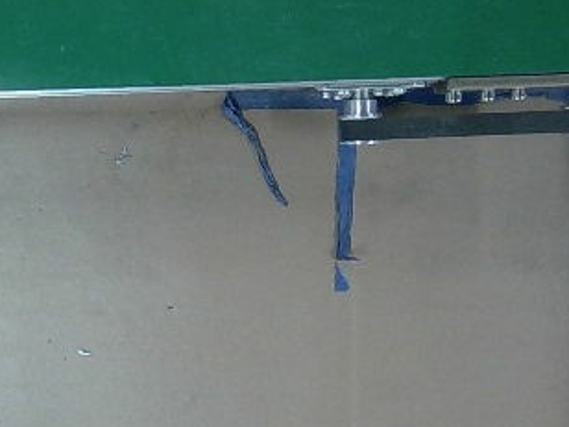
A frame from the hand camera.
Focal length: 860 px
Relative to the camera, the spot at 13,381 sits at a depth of 45.6 centimeters.
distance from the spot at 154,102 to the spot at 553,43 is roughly 19.6 centimeters
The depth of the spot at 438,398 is 47.2 centimeters.
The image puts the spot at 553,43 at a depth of 38.9 centimeters.
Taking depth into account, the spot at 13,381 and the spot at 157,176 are 13.7 centimeters apart.
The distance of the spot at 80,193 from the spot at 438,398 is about 22.3 centimeters.
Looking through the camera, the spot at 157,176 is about 45.4 centimeters away.
